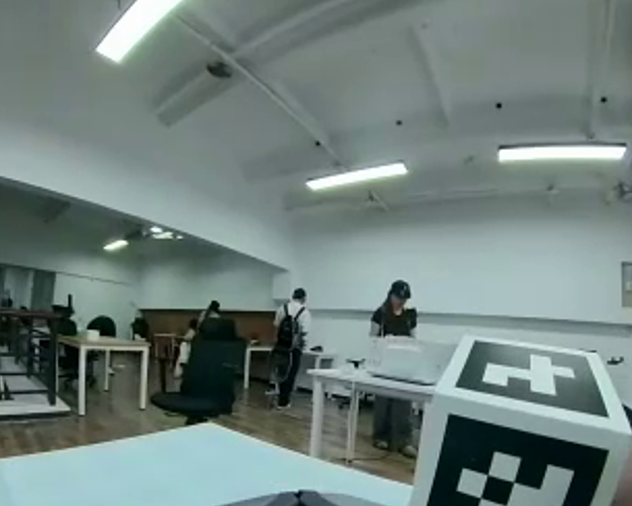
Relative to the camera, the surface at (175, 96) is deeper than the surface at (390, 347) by 1.3 meters.
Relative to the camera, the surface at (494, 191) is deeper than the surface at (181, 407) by 2.1 meters.
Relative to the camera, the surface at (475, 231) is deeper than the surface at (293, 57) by 1.3 meters.
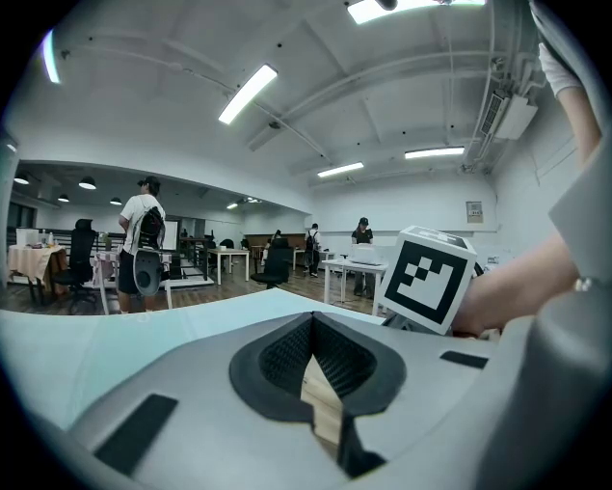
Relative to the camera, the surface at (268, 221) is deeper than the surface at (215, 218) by 1.0 meters.
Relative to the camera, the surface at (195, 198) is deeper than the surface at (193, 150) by 1.9 meters.
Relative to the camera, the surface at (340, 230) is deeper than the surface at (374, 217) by 0.6 meters.
